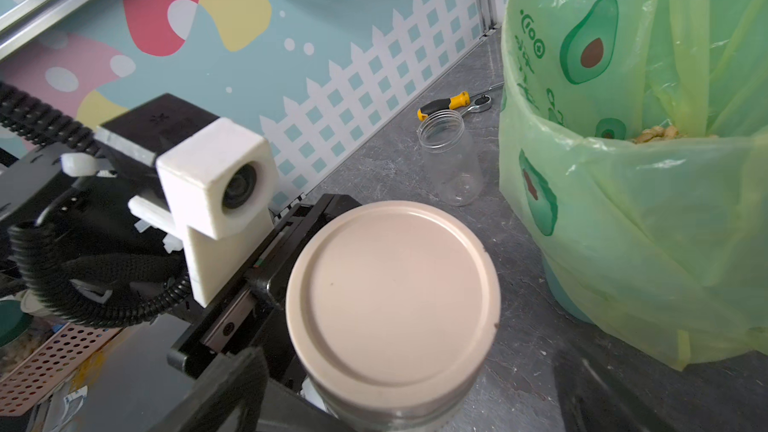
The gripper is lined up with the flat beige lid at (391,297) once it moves 0.5 cm left and 0.9 cm up.
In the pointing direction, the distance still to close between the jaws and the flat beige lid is 2.2 cm.
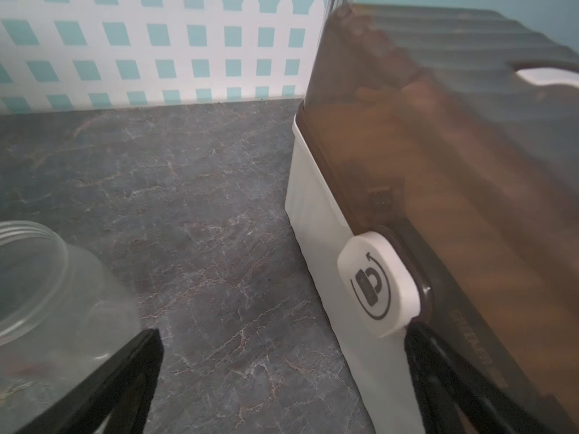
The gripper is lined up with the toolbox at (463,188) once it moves 7.9 cm right and 4.9 cm up.
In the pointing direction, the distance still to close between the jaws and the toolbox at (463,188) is 3.6 cm.
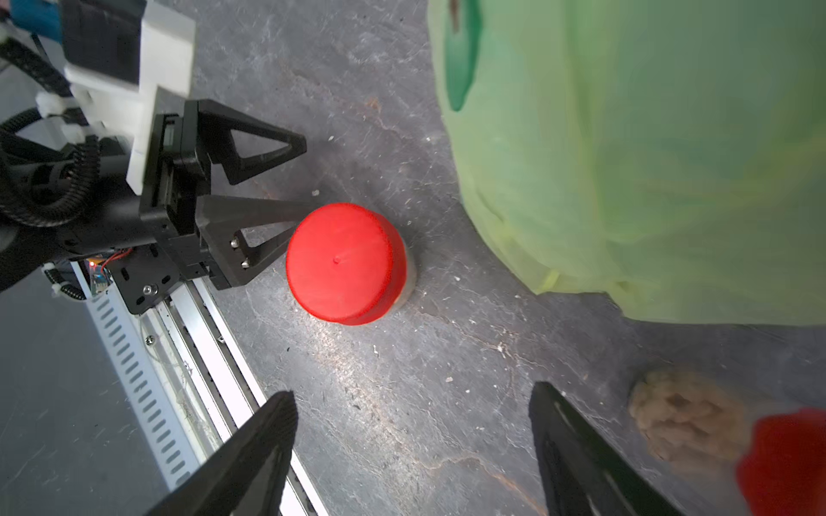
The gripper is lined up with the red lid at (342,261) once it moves 3.8 cm left and 0.9 cm up.
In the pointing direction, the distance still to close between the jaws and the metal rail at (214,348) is 16.4 cm.
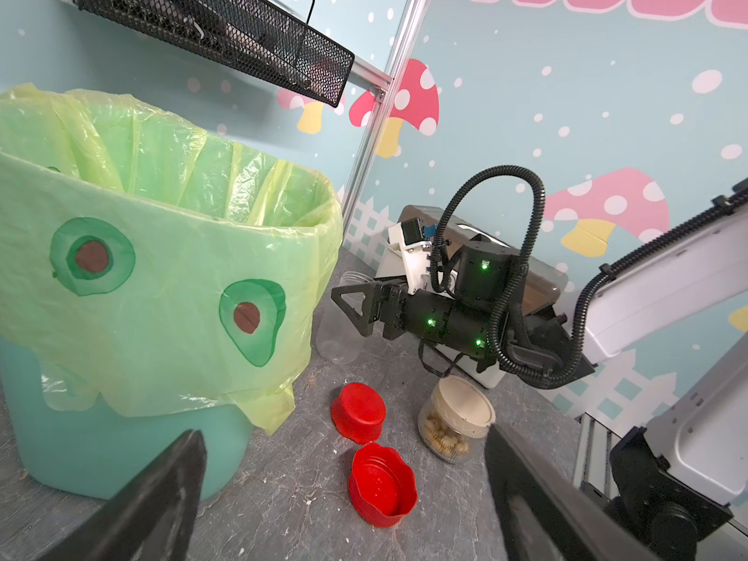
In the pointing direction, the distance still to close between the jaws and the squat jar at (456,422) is 20.6 cm.
